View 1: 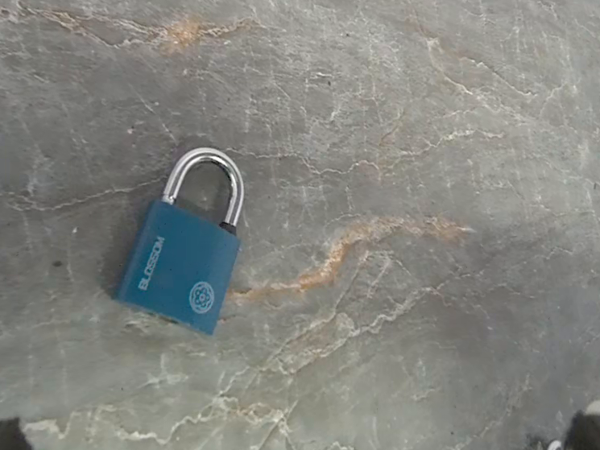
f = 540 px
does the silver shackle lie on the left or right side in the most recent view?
Left

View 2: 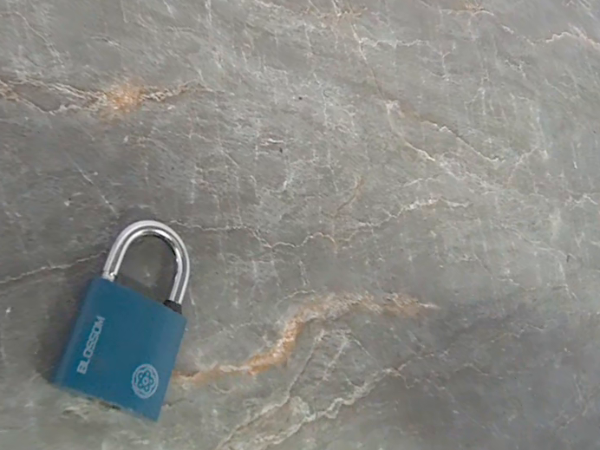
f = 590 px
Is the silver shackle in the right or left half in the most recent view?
Left

